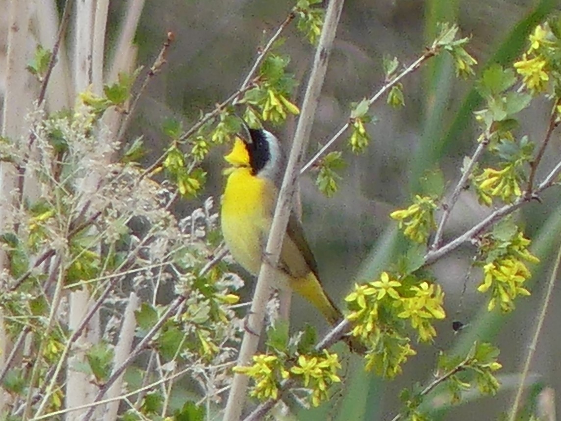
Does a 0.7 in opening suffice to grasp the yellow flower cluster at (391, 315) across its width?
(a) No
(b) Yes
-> (a)
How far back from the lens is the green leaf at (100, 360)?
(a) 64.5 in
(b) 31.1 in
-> (b)
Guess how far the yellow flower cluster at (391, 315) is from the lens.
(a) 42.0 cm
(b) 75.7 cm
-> (b)
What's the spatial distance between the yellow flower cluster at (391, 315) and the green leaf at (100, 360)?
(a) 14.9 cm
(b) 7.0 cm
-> (a)
